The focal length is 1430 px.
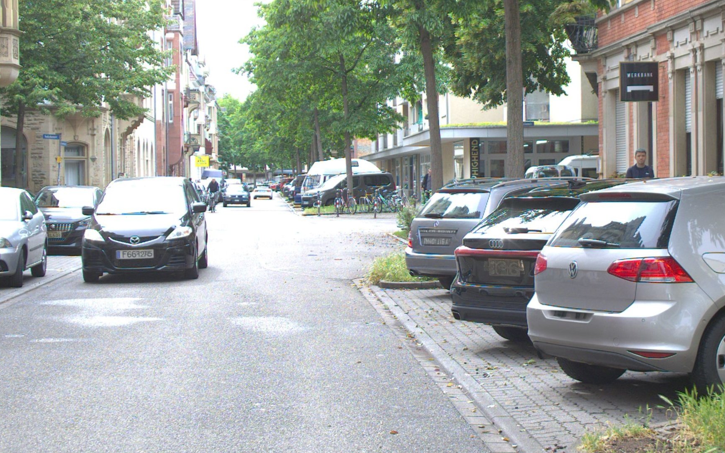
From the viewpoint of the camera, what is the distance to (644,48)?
31.7m

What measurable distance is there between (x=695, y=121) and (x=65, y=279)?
1276 cm

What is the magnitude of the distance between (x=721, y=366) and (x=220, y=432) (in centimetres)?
308

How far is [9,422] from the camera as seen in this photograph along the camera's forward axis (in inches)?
361

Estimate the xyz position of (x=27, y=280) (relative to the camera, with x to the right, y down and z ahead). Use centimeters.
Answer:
(-483, 77, 2070)

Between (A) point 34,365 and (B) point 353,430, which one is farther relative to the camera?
(A) point 34,365

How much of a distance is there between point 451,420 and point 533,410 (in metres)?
0.56

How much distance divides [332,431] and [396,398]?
4.60ft

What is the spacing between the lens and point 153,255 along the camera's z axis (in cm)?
2162

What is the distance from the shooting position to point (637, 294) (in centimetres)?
893

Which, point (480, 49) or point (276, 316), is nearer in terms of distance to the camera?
point (276, 316)

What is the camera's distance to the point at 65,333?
1438 centimetres

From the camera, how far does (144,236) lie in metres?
21.7

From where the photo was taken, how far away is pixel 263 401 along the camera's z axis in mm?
10051

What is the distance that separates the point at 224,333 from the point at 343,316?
2082 millimetres

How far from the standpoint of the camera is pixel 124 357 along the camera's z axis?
1242 cm

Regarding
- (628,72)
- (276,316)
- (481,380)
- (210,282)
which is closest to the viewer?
(481,380)

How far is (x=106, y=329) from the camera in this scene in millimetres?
14613

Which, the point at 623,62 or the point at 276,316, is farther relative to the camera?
the point at 623,62

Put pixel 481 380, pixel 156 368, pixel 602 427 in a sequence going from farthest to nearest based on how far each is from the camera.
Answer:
1. pixel 156 368
2. pixel 481 380
3. pixel 602 427

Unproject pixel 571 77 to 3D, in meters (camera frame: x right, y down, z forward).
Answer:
(7.46, -5.28, 51.16)

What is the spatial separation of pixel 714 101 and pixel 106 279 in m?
11.5

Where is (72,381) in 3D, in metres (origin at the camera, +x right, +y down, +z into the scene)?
(-2.24, 1.19, 11.08)
